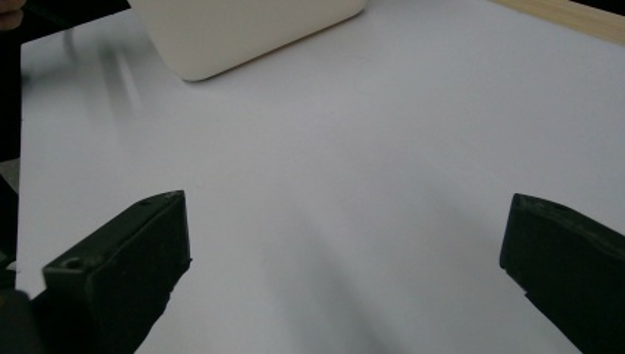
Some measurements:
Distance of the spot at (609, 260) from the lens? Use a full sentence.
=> The distance from the camera to the spot at (609, 260) is 6.1 centimeters.
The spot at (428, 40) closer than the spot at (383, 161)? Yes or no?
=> No.
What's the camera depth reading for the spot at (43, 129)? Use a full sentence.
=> The range from the camera to the spot at (43, 129) is 32.5 centimeters.
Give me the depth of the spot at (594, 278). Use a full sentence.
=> The image puts the spot at (594, 278) at a depth of 6.4 centimeters.
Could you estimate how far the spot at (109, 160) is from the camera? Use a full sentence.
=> The spot at (109, 160) has a depth from the camera of 28.1 centimeters.
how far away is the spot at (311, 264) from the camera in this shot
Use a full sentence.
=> From the lens, the spot at (311, 264) is about 19.1 centimeters away.
